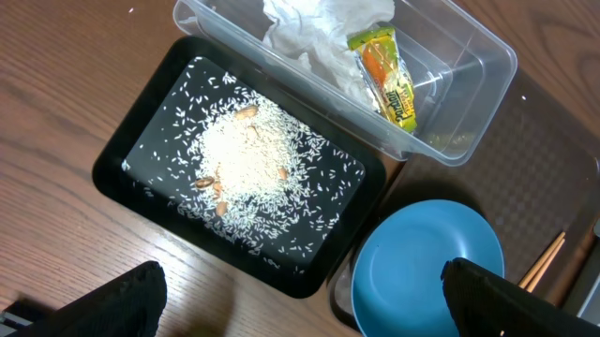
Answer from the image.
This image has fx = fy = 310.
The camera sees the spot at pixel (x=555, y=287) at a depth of 17.8 inches.
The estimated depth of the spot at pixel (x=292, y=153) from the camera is 14.4 inches.
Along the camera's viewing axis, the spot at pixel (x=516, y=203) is 17.0 inches out.
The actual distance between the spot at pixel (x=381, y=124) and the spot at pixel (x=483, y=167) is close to 8.2 inches.
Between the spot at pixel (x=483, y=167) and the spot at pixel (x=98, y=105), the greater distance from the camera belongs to the spot at pixel (x=483, y=167).
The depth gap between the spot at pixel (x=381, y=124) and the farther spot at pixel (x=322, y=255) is 2.9 inches.
